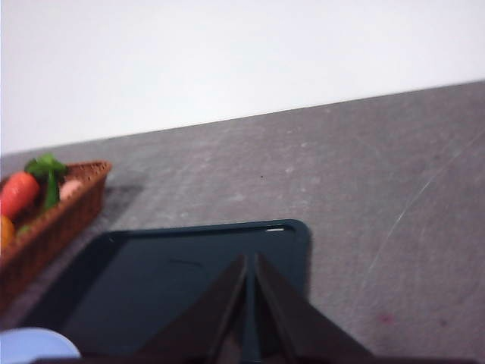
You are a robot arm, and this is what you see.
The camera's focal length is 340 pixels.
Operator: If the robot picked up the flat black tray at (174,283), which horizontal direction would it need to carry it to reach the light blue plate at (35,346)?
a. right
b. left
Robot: b. left
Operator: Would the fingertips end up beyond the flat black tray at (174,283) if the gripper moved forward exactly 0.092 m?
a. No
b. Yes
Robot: a. No
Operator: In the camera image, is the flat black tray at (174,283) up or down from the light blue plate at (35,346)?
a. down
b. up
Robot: b. up
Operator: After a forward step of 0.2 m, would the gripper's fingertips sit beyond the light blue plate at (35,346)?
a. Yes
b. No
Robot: a. Yes
